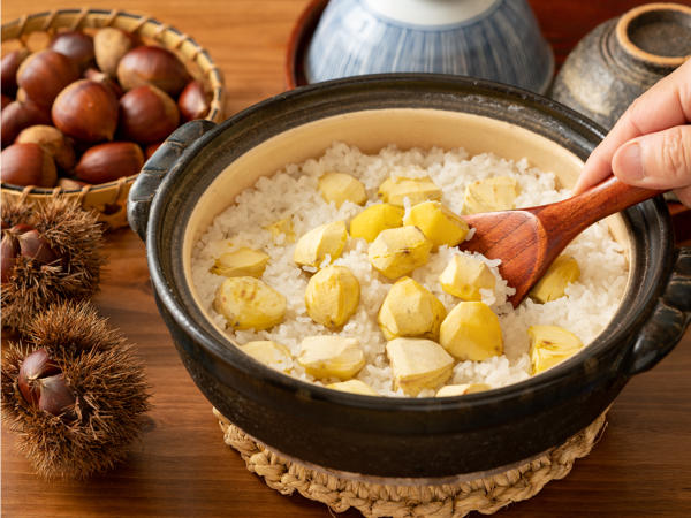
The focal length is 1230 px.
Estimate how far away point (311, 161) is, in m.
0.651
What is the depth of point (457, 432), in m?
0.495
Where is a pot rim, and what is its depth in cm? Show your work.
Pixel: (363, 400)
Edges: (146, 248), (662, 275)
Size in the image = √((662 - 146)² + (275 - 248)²) = 517 px
True size ≈ 21.4 cm
Depth = focal length · true size / size in the image = 1230 · 21.4 / 517 = 50.9 cm
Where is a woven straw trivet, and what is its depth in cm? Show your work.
Pixel: (414, 495)
Edges: (248, 467), (562, 478)
Size in the image = √((562 - 248)² + (478 - 467)²) = 314 px
True size ≈ 14.5 cm
Depth = focal length · true size / size in the image = 1230 · 14.5 / 314 = 56.8 cm
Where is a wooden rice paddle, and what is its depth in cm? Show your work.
Pixel: (544, 231)
Edges: (465, 250), (661, 192)
Size in the image = √((661 - 465)² + (250 - 192)²) = 204 px
True size ≈ 9.8 cm
Depth = focal length · true size / size in the image = 1230 · 9.8 / 204 = 59.1 cm
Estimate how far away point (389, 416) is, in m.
0.488
